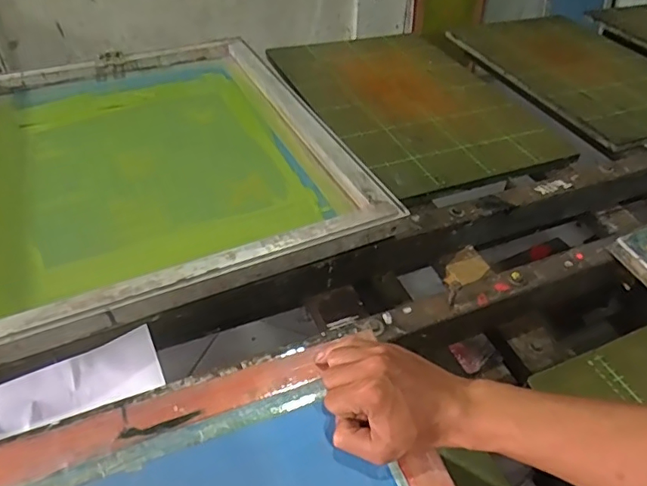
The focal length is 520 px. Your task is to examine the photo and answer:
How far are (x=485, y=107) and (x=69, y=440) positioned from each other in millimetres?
863

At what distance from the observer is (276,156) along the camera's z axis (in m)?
0.783

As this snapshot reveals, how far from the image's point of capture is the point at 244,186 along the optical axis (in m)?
0.731

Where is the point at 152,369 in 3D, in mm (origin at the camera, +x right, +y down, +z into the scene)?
(-178, 132, 564)

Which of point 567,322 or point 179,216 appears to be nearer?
point 179,216

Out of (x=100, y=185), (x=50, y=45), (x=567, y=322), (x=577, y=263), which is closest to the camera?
(x=577, y=263)

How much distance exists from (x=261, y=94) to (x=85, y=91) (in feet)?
1.063

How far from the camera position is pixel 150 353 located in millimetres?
575

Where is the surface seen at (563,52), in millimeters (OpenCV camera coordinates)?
(591, -468, 1248)

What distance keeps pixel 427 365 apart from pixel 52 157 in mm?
644

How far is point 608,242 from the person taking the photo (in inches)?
25.81

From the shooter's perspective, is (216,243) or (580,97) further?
(580,97)

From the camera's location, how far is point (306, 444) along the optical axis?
44.2 cm

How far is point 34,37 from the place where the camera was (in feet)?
7.409

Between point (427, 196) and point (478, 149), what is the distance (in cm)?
16.0

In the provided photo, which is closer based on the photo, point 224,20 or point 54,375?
point 54,375

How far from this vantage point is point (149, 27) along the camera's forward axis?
89.17 inches

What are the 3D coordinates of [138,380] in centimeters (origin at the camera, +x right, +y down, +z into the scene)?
(-19.0, 14.2, 55.9)

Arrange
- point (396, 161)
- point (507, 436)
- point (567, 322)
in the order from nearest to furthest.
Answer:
point (507, 436), point (396, 161), point (567, 322)

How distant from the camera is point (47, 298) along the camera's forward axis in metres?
0.589

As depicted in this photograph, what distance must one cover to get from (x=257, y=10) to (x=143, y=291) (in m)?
2.203

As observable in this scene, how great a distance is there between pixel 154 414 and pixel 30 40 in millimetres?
2304

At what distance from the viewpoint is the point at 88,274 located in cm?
61.7
